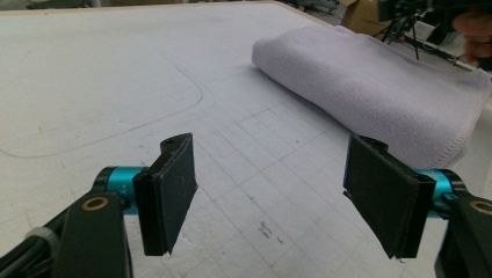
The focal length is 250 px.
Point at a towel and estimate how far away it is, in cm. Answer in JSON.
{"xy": [411, 104], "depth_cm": 19.1}
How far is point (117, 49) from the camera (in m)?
0.26
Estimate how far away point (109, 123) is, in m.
0.18
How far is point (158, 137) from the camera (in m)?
0.18
